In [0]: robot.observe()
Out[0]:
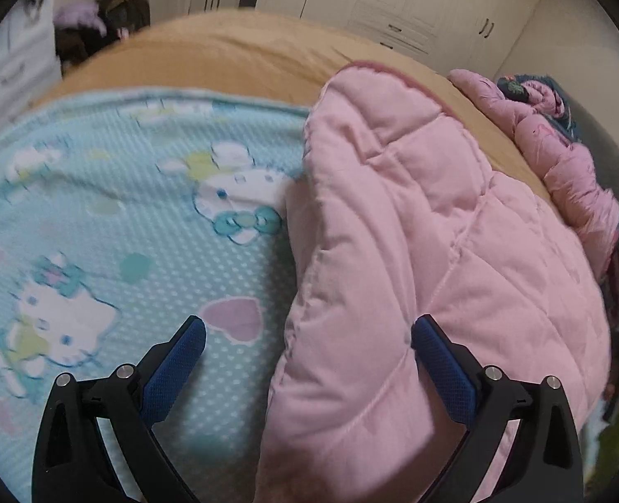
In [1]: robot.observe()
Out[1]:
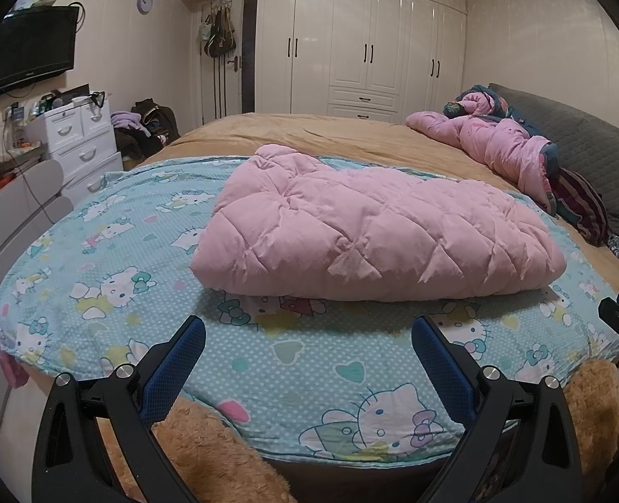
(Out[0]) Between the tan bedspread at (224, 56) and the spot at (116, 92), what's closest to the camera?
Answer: The spot at (116, 92)
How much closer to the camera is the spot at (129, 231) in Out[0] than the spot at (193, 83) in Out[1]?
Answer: 2.382 meters
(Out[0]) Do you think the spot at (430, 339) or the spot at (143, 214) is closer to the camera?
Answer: The spot at (430, 339)
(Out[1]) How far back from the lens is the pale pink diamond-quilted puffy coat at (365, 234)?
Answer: 0.250 meters
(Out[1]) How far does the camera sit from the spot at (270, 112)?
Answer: 2.418 meters
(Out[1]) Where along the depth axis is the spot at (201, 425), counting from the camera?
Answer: 0.138 meters
